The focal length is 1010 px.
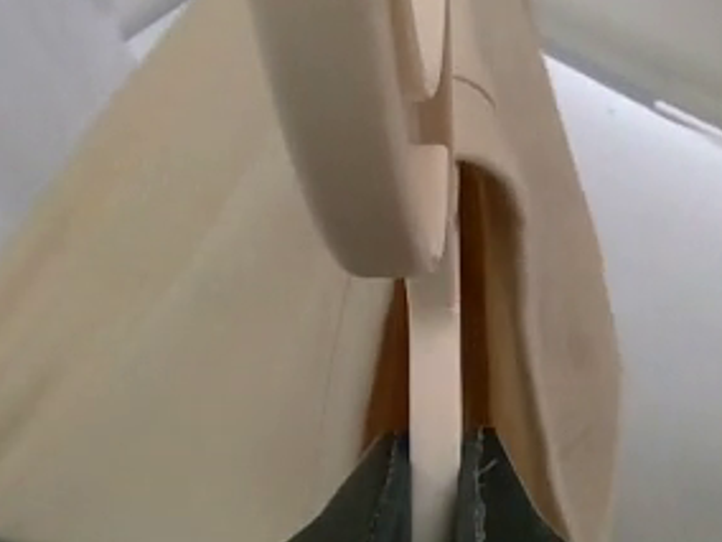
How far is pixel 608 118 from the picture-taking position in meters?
0.755

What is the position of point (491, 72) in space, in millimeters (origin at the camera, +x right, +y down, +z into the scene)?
(22, -33, 169)

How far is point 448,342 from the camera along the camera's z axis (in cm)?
13.2

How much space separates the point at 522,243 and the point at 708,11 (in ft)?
1.967

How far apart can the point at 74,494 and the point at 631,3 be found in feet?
1.915

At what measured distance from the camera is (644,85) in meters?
0.772

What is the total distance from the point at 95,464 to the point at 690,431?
389mm

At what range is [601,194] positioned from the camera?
0.709 meters

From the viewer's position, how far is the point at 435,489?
11.4cm

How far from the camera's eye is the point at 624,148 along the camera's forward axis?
2.401 feet

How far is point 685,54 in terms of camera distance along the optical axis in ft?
2.424

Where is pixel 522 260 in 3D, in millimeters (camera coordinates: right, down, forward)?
(27, -2, 165)

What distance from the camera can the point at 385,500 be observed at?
4.34 inches

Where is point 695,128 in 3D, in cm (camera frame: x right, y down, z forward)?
(25.0, -10.7, 73.4)

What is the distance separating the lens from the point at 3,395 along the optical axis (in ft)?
1.037
